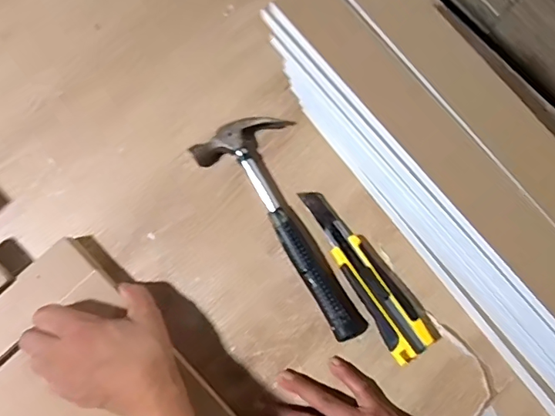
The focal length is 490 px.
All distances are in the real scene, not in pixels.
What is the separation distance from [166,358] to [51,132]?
0.252 meters

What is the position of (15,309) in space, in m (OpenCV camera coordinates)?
(-0.225, 0.087, 0.421)

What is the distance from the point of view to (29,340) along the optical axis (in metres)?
0.396

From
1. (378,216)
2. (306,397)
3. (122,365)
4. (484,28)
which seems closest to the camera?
(122,365)

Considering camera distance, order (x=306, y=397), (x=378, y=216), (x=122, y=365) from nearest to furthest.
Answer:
(x=122, y=365) → (x=306, y=397) → (x=378, y=216)

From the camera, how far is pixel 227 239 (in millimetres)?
466

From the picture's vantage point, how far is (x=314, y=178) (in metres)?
0.485

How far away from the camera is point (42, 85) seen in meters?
0.488

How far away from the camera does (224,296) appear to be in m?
0.458

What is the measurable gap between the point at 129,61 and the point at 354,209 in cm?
26.8

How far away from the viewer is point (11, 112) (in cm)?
48.5

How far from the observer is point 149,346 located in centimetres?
38.7

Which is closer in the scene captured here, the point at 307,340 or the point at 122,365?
the point at 122,365

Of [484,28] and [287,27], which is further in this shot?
[484,28]

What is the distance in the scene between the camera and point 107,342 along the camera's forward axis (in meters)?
0.383

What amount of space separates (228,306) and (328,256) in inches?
4.14

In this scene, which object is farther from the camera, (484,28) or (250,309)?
(484,28)

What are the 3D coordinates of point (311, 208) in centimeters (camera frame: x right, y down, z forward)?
(3.3, 0.0, 47.0)

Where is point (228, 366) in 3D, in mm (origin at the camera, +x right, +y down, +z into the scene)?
(-44, 144, 445)

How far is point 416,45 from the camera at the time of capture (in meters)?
0.420

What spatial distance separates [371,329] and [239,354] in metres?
0.125

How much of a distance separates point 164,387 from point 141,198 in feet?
0.587

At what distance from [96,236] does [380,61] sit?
29.8cm
